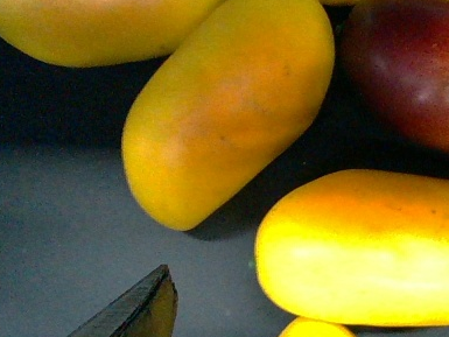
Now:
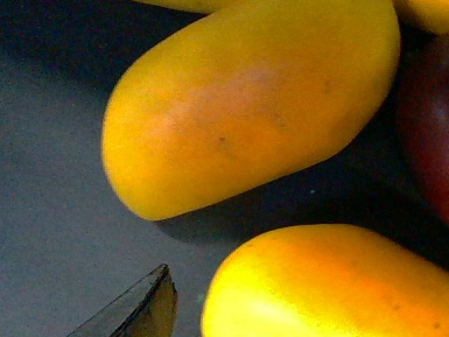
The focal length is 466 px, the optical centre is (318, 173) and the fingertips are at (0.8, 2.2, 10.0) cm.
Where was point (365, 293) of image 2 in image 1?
[372, 207]
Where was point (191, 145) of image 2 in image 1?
[201, 151]
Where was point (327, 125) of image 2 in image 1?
[297, 99]
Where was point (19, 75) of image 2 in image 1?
[25, 162]
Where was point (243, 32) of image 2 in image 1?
[208, 51]
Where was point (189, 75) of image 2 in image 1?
[180, 99]
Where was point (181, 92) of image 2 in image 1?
[178, 114]
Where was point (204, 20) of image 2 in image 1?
[173, 56]
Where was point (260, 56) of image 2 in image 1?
[228, 64]
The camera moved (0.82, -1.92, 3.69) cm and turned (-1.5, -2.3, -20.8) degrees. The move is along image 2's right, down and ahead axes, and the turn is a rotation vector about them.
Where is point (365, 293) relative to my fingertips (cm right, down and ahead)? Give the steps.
Match in image 1: (372, 207)
Lens distortion: small
With the camera's turn undone = (372, 207) rotated by (1.5, 2.3, 20.8) degrees = (377, 216)
Parallax in y = 216 - 293 = -77 px
Pixels from centre = 216 - 173 = 43 px
Depth = (focal length * move down - pixels from centre * move ahead) / parallax = (466 * (-1.92) - 43 * 3.69) / (-77) = (-894.72 - 158.67) / (-77) = -1053.39 / (-77) = 13.7 cm
Right of the camera = (x - centre x) * depth / focal length = (365 - 318) * 13.7 / 466 = 1.4 cm
Down from the camera = (y - centre y) * depth / focal length = (293 - 173) * 13.7 / 466 = 3.5 cm
Offset = (right, down, depth) - fingertips = (1.4, 3.5, 13.7) - (0.8, 2.2, 10.0) = (0.6, 1.3, 3.7) cm
Between the fingers? no
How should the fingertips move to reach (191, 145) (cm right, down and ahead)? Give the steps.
Match in image 1: (201, 151)
Lens distortion: small
With the camera's turn undone = (201, 151) rotated by (1.5, 2.3, 20.8) degrees = (237, 103)
Parallax in x = 237 - 191 = 46 px
Pixels from centre = 237 - 318 = -81 px
Depth = (focal length * move right - pixels from centre * move ahead) / parallax = (466 * 0.82 - (-81) * 3.69) / 46 = (382.12 - (-298.89)) / 46 = 681.01 / 46 = 14.8 cm
Right of the camera = (x - centre x) * depth / focal length = (191 - 318) * 14.8 / 466 = -4.0 cm
Down from the camera = (y - centre y) * depth / focal length = (145 - 173) * 14.8 / 466 = -0.9 cm
Offset = (right, down, depth) - fingertips = (-4.0, -0.9, 14.8) - (0.8, 2.2, 10.0) = (-4.8, -3.1, 4.8) cm
Between the fingers? no
